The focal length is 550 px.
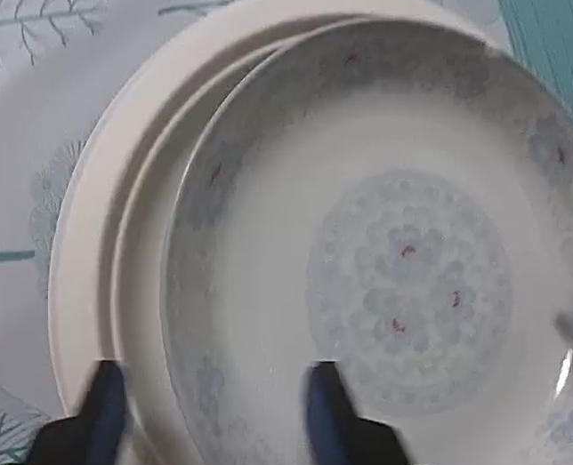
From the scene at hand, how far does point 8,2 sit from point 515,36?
21.9 centimetres

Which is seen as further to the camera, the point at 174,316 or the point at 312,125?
the point at 312,125

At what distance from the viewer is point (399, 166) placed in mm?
180

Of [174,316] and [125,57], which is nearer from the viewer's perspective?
[174,316]

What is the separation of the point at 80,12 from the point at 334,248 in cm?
11.7

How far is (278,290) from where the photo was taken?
0.160 meters

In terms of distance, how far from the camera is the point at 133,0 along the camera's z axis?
17.6 cm

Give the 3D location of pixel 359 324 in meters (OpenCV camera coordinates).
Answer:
(0.023, 0.028, 0.168)

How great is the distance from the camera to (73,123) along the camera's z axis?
6.41 inches

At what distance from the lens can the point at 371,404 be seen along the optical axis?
16.5 centimetres

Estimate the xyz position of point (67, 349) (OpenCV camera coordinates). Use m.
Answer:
(-0.058, 0.032, 0.136)

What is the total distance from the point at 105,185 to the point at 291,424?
0.087m

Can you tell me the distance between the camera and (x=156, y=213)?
15.4 cm

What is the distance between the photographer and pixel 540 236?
196mm

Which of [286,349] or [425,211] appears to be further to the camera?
[425,211]

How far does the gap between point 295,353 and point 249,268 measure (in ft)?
0.094

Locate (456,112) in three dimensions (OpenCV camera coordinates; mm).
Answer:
(62, -42, 186)

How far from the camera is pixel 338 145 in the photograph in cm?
17.2

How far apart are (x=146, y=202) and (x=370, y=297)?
7.5cm

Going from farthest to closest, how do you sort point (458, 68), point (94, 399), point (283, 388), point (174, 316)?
point (458, 68) → point (283, 388) → point (174, 316) → point (94, 399)

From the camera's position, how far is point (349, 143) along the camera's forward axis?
173mm

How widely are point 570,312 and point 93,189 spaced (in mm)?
177

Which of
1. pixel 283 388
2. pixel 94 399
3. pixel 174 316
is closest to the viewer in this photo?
pixel 94 399
